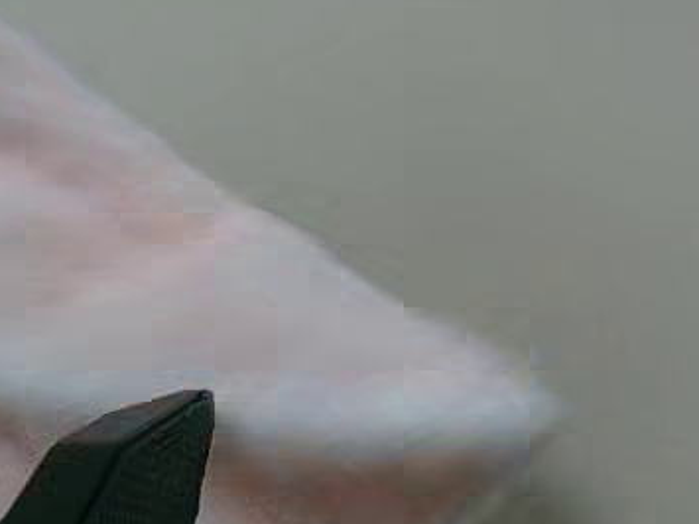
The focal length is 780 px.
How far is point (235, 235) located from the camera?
16.2 centimetres

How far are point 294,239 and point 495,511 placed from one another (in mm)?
68

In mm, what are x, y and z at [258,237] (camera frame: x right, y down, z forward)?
(-18, -5, 162)

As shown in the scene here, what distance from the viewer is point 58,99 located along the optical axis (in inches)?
7.16

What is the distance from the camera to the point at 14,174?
0.168 metres

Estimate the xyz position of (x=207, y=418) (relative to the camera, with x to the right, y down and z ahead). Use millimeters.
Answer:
(-18, 20, 101)

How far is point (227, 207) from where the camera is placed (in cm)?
16.9

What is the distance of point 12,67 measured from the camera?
0.613 ft

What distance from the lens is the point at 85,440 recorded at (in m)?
0.078

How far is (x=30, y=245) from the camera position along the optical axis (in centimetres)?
15.5

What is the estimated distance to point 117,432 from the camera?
0.263 ft

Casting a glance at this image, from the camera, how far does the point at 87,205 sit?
0.165 m

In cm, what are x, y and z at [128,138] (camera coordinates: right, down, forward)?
(-4.8, -2.7, 17.8)
